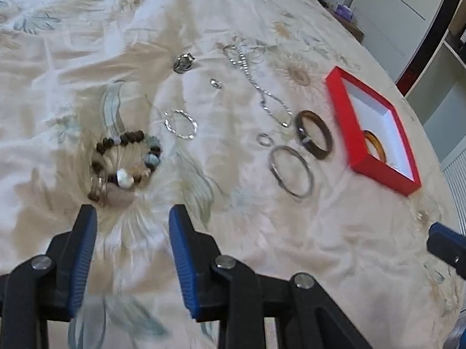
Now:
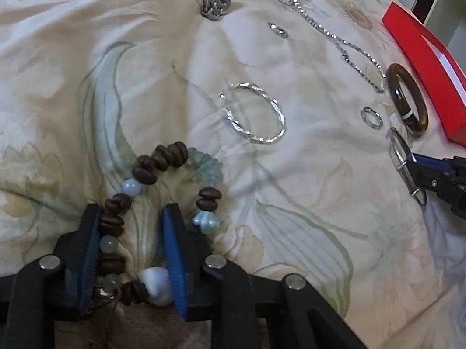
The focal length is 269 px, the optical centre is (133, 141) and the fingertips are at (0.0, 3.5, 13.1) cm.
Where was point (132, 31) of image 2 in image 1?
[128, 75]
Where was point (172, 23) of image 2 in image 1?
[150, 75]
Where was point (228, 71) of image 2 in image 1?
[173, 103]
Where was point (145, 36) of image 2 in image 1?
[134, 79]
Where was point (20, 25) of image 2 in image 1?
[71, 61]
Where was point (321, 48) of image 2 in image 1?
[246, 96]
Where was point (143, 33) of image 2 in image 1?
[133, 78]
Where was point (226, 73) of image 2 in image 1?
[172, 104]
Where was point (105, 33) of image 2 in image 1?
[115, 74]
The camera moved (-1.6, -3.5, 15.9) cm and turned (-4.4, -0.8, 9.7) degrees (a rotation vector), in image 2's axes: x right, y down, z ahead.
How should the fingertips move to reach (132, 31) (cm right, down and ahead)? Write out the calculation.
Same point in image 1: (128, 75)
Lens distortion: too large to triangulate
Depth by eye ≈ 14.3 cm
Right of the camera ≈ 0.0 cm
Down from the camera ≈ -6.3 cm
From the fingertips = (right, down, depth) - fingertips = (0.0, -6.3, 14.3) - (0.0, 3.5, 13.1) = (0.0, -9.8, 1.2) cm
Between the fingers? no
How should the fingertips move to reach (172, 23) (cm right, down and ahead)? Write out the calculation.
Same point in image 1: (150, 75)
Lens distortion: too large to triangulate
Depth by eye ≈ 16.6 cm
Right of the camera ≈ 2.6 cm
Down from the camera ≈ -7.9 cm
From the fingertips = (right, down, depth) - fingertips = (2.6, -7.9, 16.6) - (0.0, 3.5, 13.1) = (2.6, -11.4, 3.5) cm
Between the fingers? no
